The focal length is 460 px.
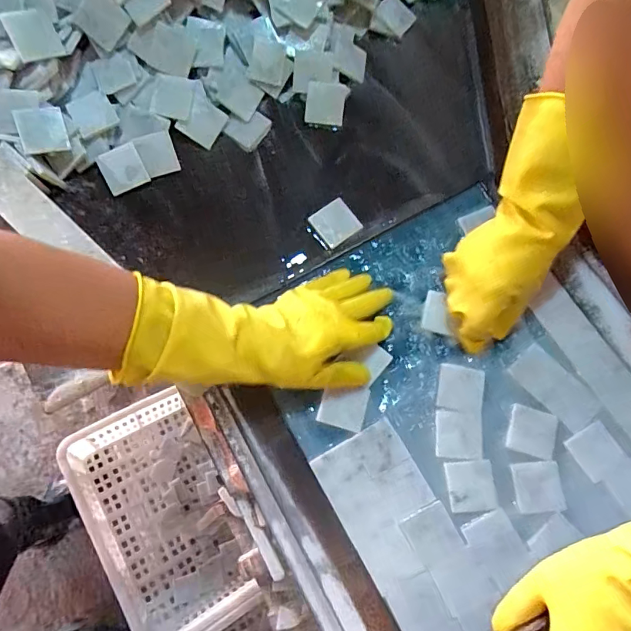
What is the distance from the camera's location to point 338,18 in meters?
0.58

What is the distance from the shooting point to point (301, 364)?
45.7cm

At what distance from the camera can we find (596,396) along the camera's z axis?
0.51 meters

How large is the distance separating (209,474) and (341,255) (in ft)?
2.36

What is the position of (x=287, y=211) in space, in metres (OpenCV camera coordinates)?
(-0.036, -0.130, 0.580)

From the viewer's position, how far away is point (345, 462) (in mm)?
498

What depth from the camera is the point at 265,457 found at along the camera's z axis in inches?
19.94

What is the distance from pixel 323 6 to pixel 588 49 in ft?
1.02

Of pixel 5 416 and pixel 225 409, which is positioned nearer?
pixel 225 409

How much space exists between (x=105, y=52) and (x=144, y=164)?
0.435ft

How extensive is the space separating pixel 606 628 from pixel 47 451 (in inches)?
48.97

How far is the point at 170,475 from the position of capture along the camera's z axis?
1051 millimetres

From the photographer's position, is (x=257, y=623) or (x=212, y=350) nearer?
(x=212, y=350)

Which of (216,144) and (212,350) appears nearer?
(212,350)

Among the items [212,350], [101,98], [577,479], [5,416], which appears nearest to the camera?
[212,350]

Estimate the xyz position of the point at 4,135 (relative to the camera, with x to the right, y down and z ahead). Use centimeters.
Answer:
(-35.0, -20.3, 52.2)

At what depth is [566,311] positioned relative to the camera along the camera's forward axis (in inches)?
20.98

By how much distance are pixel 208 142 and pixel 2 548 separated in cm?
66.0

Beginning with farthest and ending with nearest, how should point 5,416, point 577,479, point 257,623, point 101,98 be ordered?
point 5,416
point 257,623
point 101,98
point 577,479

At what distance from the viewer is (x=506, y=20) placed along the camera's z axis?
56.9 cm

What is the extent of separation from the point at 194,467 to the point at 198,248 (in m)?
0.67

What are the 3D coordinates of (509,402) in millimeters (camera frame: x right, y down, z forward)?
(213, 96, 511)

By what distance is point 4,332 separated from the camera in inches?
12.43
